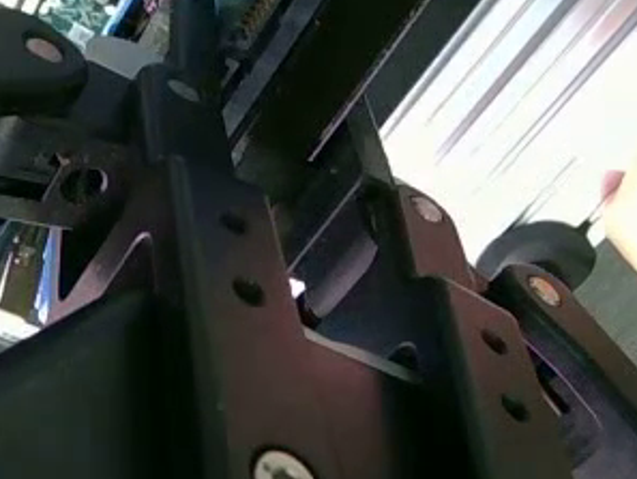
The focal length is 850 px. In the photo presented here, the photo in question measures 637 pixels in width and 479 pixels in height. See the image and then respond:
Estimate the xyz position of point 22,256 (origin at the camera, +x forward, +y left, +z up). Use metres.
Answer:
(0.470, 0.168, -0.011)

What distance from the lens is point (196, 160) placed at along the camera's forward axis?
102 millimetres

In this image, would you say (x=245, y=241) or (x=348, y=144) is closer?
(x=245, y=241)

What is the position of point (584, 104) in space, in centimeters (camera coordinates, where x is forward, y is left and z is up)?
(54.0, -16.1, 8.4)

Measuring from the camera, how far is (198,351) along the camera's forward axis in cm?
7.5

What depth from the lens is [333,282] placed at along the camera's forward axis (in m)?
0.133

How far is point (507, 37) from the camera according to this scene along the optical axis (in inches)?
19.92

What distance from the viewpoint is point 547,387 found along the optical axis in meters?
0.120

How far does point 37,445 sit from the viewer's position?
0.067m

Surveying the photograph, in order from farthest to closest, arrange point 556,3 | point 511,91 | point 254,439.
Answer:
point 511,91, point 556,3, point 254,439

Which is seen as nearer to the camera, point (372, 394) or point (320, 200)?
point (372, 394)

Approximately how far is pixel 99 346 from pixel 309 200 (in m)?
0.069

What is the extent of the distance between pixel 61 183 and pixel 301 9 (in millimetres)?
47

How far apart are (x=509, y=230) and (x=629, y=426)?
495 millimetres

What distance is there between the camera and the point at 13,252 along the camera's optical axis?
0.468 meters

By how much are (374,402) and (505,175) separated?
492 mm

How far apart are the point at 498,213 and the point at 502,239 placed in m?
0.020

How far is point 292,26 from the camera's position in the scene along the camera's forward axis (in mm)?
128

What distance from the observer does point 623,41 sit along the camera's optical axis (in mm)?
516

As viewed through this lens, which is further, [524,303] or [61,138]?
[524,303]

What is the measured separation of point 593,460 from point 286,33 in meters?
0.071

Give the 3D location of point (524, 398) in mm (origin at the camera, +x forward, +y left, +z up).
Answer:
(96, -21, -16)

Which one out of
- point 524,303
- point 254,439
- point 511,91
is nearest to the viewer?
point 254,439
